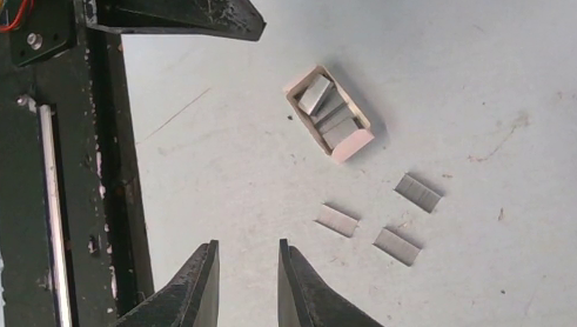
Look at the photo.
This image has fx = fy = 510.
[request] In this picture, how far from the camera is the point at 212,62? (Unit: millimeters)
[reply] 387 millimeters
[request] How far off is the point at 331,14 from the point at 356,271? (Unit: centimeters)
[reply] 17.5 centimeters
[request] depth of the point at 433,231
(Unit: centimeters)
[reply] 31.1 centimeters
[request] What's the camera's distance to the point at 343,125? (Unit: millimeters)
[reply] 336 millimeters
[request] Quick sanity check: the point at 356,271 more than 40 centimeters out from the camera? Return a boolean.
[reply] false
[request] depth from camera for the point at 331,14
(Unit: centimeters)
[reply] 36.0 centimeters
